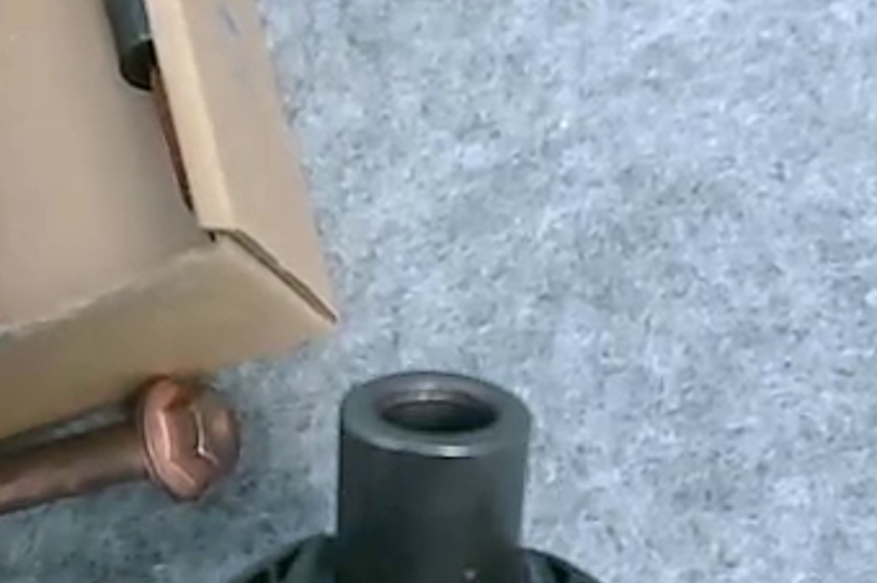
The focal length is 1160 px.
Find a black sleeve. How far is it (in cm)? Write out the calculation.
Location: (437, 540)
Opposite edges: (343, 560), (520, 571)
Size in pixels = √((520 - 343)² + (571 - 560)²) = 177 px
True size ≈ 1.8 cm
Distance = focal length × true size / size in pixels = 1160 × 1.8 / 177 = 11.8 cm
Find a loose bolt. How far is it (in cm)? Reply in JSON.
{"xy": [24, 470], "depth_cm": 19.6}
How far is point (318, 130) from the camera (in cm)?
21.2
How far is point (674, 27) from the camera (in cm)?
20.4
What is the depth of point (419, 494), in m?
0.112
